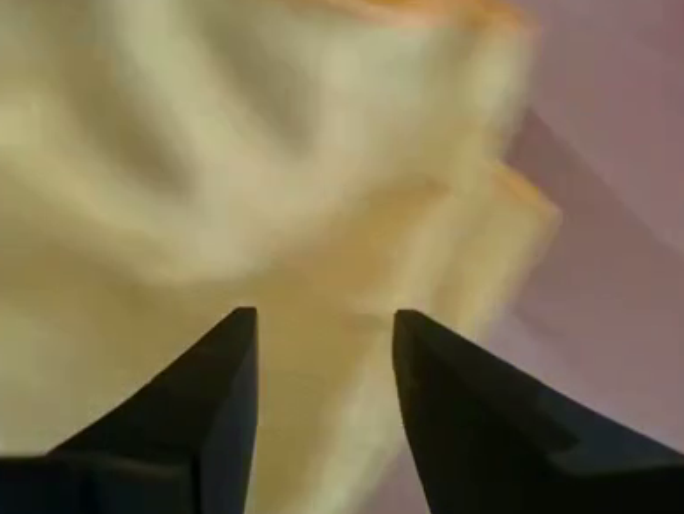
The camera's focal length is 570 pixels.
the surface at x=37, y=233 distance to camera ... 14 cm
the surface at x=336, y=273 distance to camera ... 15 cm
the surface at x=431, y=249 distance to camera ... 16 cm
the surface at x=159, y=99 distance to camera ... 15 cm
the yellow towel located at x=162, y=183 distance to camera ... 15 cm
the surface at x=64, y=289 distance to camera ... 14 cm
